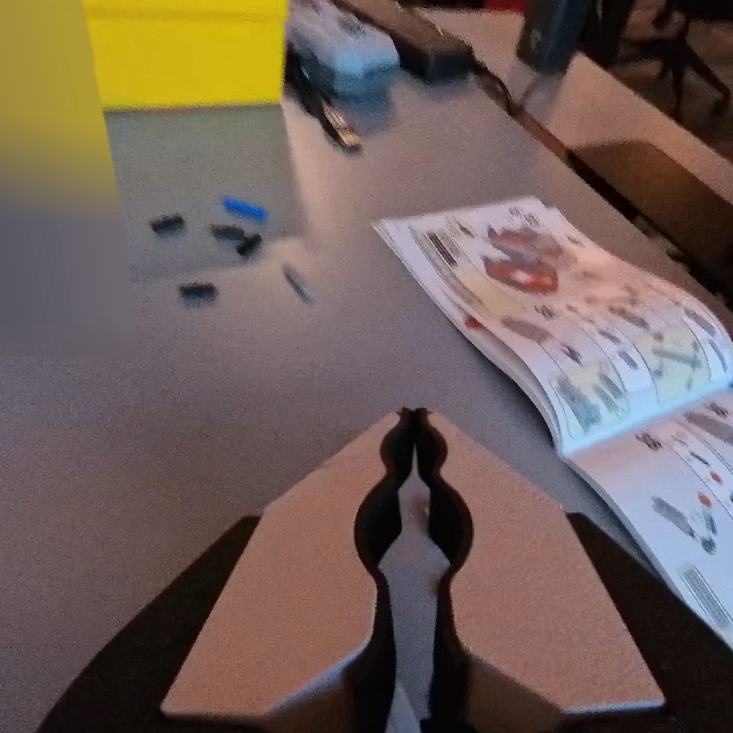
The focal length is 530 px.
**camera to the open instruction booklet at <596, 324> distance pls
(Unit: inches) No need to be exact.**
10 inches

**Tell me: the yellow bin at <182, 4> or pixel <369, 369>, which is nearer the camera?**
pixel <369, 369>

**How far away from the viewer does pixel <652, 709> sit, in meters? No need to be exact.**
0.05 meters

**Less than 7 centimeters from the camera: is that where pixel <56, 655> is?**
no

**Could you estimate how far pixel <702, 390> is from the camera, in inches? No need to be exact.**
10 inches

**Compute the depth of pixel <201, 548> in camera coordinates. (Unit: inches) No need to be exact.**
7 inches

